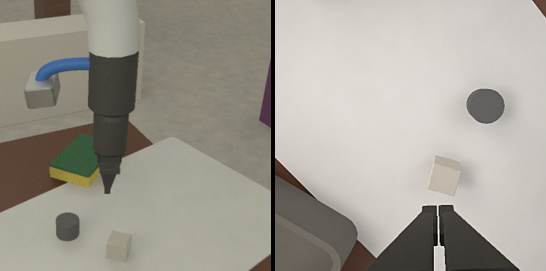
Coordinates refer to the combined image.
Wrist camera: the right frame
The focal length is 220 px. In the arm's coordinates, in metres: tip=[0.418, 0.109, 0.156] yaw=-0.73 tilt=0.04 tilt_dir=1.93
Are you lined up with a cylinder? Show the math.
Cylinder: at (485, 105)
Spot straight below the gripper: (439, 154)
Offset right in the picture ≈ 0.043 m
Offset up in the picture ≈ 0.054 m
Picture right, in the arm's axes = (cos(yaw), sin(yaw)) = (cos(-0.73), sin(-0.73)) = (0.745, -0.667)
Picture up, in the arm's axes = (-sin(yaw), cos(yaw)) = (0.667, 0.745)
Move = offset right × picture right + offset up × picture up = 0.043 × (0.745, -0.667) + 0.054 × (0.667, 0.745) = (0.068, 0.012) m
Goal = tip + move = (0.418, 0.109) + (0.068, 0.012) = (0.486, 0.121) m
Length of the move = √(0.068² + 0.012²) = 0.069 m
Lined up (within 0.02 m)? 0.069 ≥ 0.02, so no
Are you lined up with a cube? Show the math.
Cube: at (444, 175)
Spot straight below the gripper: (439, 154)
Offset right in the picture ≈ 0.004 m
Offset up in the picture ≈ -0.013 m
Picture right, in the arm's axes = (cos(yaw), sin(yaw)) = (cos(-0.73), sin(-0.73)) = (0.745, -0.667)
Picture up, in the arm's axes = (-sin(yaw), cos(yaw)) = (0.667, 0.745)
Move = offset right × picture right + offset up × picture up = 0.004 × (0.745, -0.667) + (-0.013) × (0.667, 0.745) = (-0.006, -0.012) m
Goal = tip + move = (0.418, 0.109) + (-0.006, -0.012) = (0.412, 0.097) m
Length of the move = √((-0.006)² + (-0.012)²) = 0.013 m
Lined up (within 0.02 m)? 0.013 < 0.02, so yes
